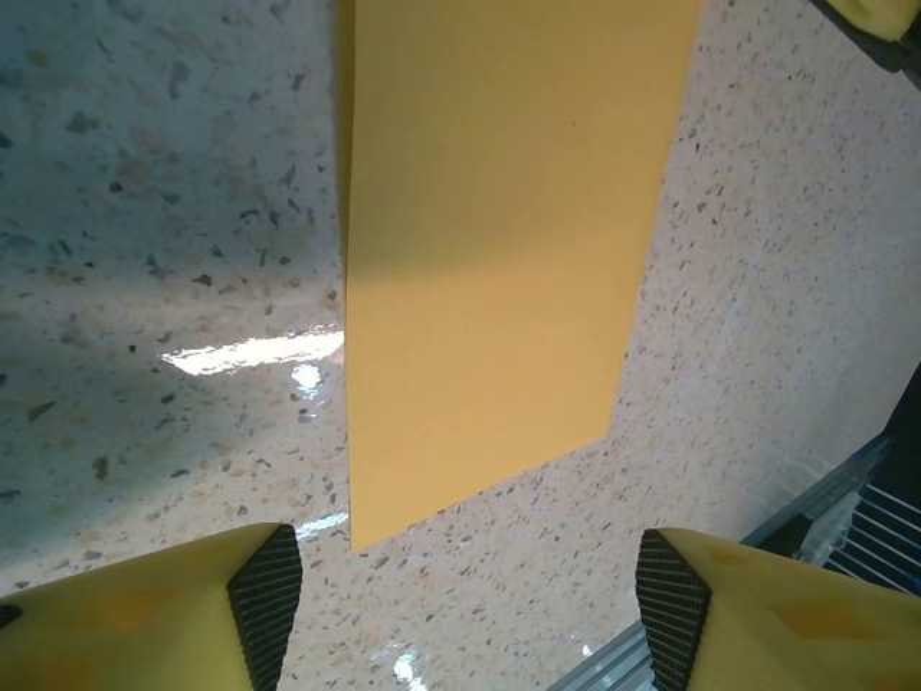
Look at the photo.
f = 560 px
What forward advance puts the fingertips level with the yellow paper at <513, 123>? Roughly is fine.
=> 6 centimetres
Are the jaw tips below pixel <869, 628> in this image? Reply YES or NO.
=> NO
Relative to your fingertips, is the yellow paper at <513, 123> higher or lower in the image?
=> higher
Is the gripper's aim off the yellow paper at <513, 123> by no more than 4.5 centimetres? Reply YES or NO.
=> NO
